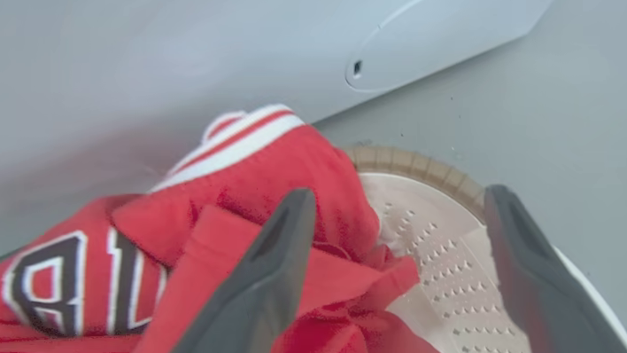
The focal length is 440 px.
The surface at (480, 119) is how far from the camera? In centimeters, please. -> 34.6 centimeters
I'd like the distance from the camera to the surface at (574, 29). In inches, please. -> 14.0 inches
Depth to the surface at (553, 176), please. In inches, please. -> 12.9 inches
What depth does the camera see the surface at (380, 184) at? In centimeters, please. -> 21.2 centimeters
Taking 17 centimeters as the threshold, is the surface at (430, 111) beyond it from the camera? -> Yes
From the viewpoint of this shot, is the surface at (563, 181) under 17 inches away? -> Yes
